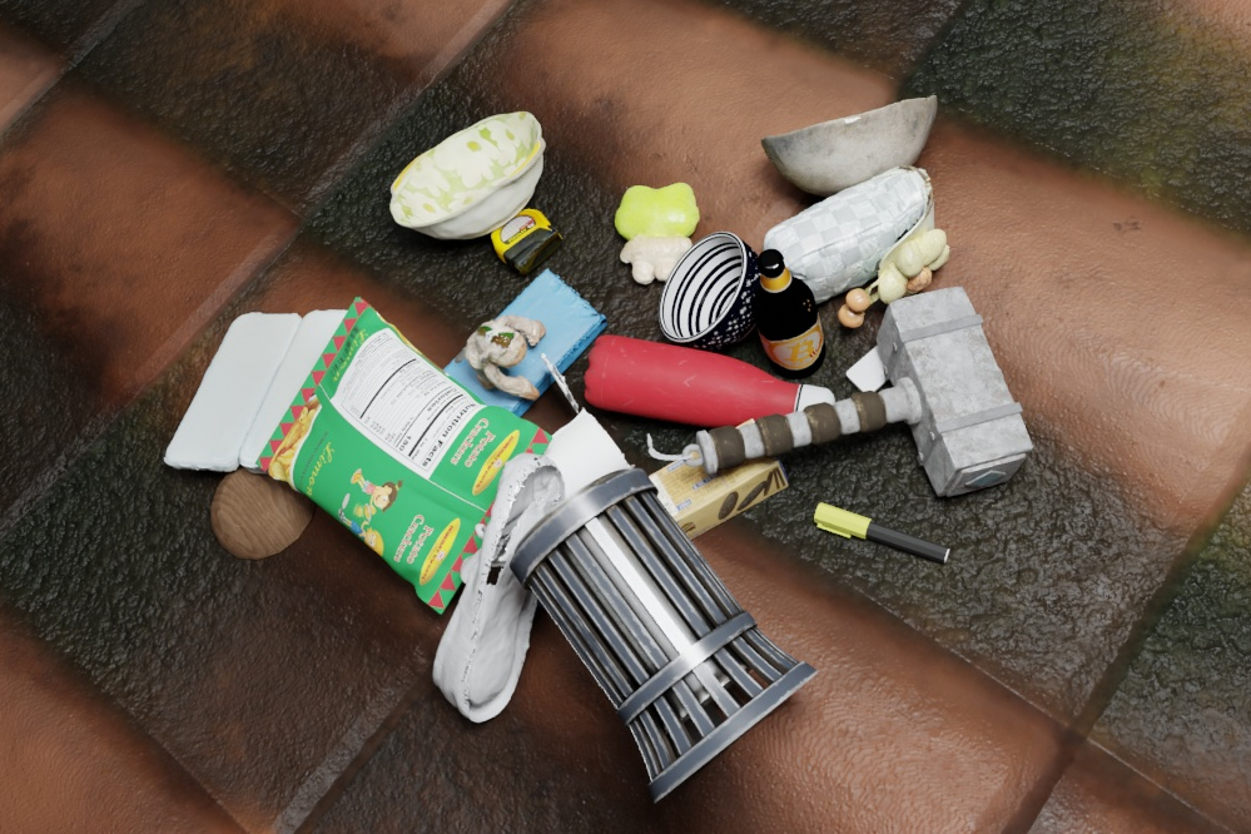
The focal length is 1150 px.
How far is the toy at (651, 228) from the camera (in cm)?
121.5
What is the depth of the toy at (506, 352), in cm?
111.3
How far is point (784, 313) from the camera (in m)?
1.035
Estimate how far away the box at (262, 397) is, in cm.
122.1
